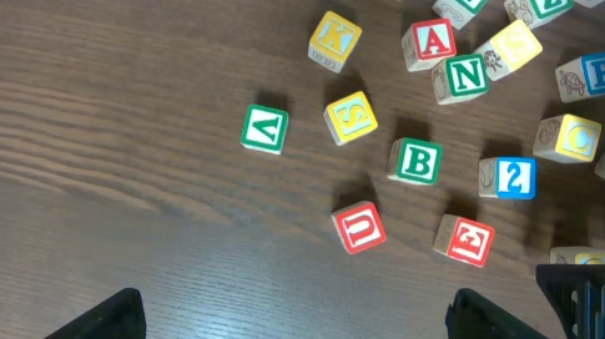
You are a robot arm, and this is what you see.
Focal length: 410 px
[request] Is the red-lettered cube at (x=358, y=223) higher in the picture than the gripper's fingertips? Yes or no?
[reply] Yes.
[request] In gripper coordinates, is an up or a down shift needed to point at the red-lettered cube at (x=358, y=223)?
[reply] down
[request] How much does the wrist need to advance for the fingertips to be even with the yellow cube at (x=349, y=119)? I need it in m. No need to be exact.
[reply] 0.21
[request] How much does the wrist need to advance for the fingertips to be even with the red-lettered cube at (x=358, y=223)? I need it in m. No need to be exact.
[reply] 0.18
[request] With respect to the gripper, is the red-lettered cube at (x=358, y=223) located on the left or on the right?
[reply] right
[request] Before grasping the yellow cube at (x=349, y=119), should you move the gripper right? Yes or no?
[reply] Yes.
